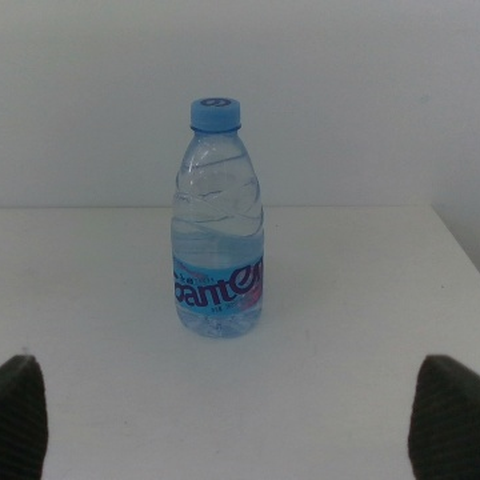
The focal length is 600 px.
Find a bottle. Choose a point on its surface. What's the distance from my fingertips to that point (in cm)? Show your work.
Where the fingertips would meet: at (225, 405), depth ≈ 11.9 cm
Bottle: at (216, 219), depth ≈ 40.1 cm
Forward = object depth − fingertip depth = 40.1 − 11.9 = 28.2 cm
Right of the fingertips ≈ 1.1 cm
Down from the fingertips ≈ -4.8 cm
Straight-line distance = √(forward² + right² + down²) = √(28.2² + 1.1² + (-4.8)²) = 28.6 cm
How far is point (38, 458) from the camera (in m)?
0.114
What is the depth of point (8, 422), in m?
0.099
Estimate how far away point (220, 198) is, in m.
0.398
